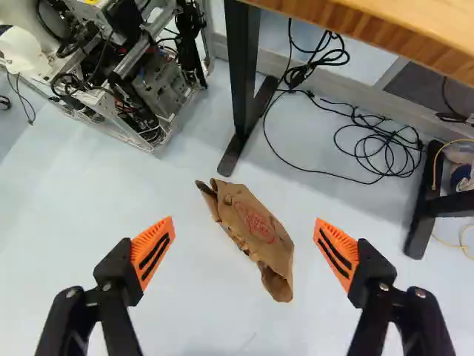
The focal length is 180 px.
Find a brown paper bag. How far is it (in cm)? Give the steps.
Pixel: (255, 233)
Edge pixels: (216, 179), (293, 282)
Apparent size = √((293 - 216)² + (282 - 179)²) = 129 px
True size ≈ 34.4 cm
Depth = focal length · true size / apparent size = 180 · 34.4 / 129 = 48.0 cm
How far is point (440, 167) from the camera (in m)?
0.790
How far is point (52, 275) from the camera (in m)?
0.716
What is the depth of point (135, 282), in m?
0.118
